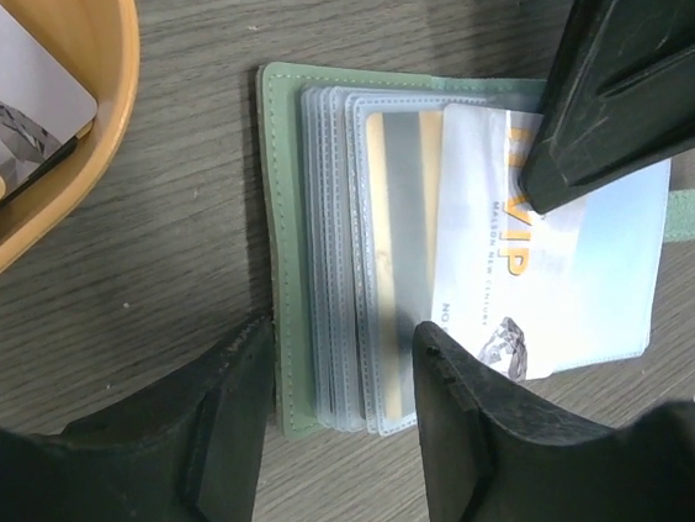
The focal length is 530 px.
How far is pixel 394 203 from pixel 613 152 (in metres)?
0.065

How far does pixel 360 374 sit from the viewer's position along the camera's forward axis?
151 millimetres

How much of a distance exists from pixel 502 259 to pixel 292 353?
7.0 centimetres

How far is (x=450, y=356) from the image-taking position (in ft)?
0.358

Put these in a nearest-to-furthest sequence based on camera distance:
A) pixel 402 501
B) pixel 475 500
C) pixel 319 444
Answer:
1. pixel 475 500
2. pixel 319 444
3. pixel 402 501

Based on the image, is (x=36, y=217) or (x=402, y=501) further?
(x=402, y=501)

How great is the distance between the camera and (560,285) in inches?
7.07

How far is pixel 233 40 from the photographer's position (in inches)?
5.37

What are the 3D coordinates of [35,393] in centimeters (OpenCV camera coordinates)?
(-7.4, 3.1, 12.5)

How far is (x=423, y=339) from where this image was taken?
12.5 centimetres

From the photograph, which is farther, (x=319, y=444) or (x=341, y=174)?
(x=319, y=444)

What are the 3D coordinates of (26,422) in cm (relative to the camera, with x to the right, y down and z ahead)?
(-7.6, 3.8, 12.5)

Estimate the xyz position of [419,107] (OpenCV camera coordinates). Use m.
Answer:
(0.019, -0.041, 0.143)

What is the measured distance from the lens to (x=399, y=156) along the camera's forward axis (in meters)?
0.141

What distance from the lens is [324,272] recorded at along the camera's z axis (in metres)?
0.147

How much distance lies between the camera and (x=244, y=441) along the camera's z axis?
0.110 m

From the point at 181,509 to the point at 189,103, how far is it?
0.320 feet

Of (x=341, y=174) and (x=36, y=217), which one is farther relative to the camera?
(x=341, y=174)

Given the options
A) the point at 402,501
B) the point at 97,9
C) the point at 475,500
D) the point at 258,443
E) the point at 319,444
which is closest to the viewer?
the point at 475,500

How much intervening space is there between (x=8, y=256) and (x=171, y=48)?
0.232ft

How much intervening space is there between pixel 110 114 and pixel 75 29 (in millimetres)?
36

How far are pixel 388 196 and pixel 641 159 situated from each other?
0.239ft

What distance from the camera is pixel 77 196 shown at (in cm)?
8.5
